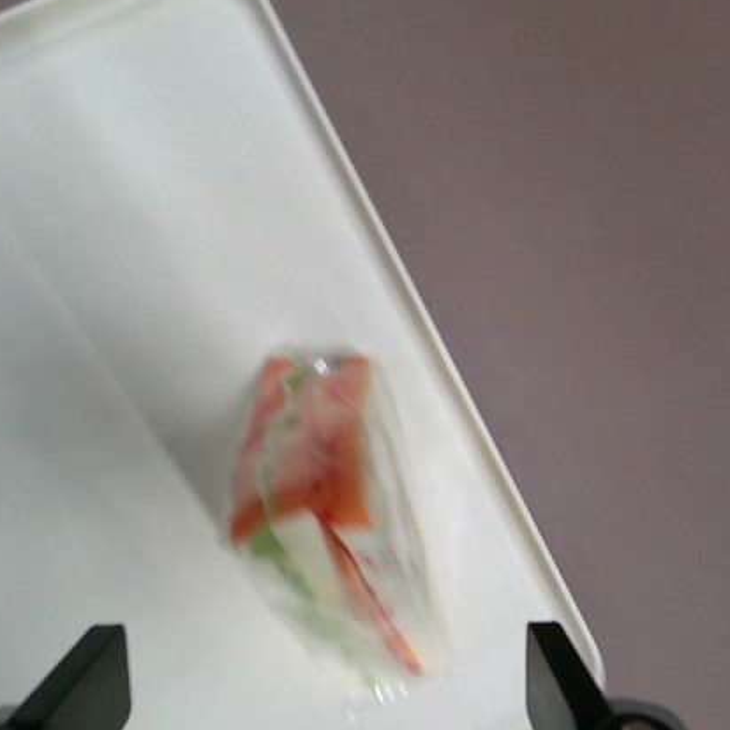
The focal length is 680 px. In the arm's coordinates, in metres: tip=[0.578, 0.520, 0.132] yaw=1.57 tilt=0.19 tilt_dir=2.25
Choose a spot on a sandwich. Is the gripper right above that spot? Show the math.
Sandwich: at (325, 519)
Where the gripper would land: (318, 557)
Offset right in the picture ≈ 0.002 m
Offset up in the picture ≈ 0.014 m
Picture right, in the arm's axes = (cos(yaw), sin(yaw)) = (cos(1.57), sin(1.57)) = (0.001, 1.000)
Picture up, in the arm's axes = (-sin(yaw), cos(yaw)) = (-1.000, 0.001)
Move = offset right * picture right + offset up * picture up = 0.002 * (0.001, 1.000) + 0.014 * (-1.000, 0.001) = (-0.014, 0.002) m
Goal = tip + move = (0.578, 0.520) + (-0.014, 0.002) = (0.564, 0.522) m
Distance to move = sqrt((-0.014)^2 + 0.002^2) = 0.014 m
Lined up (within 0.02 m)? 0.014 < 0.02, so yes
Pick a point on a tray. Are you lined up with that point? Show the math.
Tray: at (16, 323)
Where the gripper would land: (318, 557)
Offset right in the picture ≈ -0.117 m
Offset up in the picture ≈ 0.084 m
Picture right, in the arm's axes = (cos(yaw), sin(yaw)) = (cos(1.57), sin(1.57)) = (0.001, 1.000)
Picture up, in the arm's axes = (-sin(yaw), cos(yaw)) = (-1.000, 0.001)
Move = offset right * picture right + offset up * picture up = -0.117 * (0.001, 1.000) + 0.084 * (-1.000, 0.001) = (-0.084, -0.117) m
Goal = tip + move = (0.578, 0.520) + (-0.084, -0.117) = (0.494, 0.403) m
Distance to move = sqrt((-0.084)^2 + (-0.117)^2) = 0.144 m
Lined up (within 0.02 m)? 0.144 >= 0.02, so no
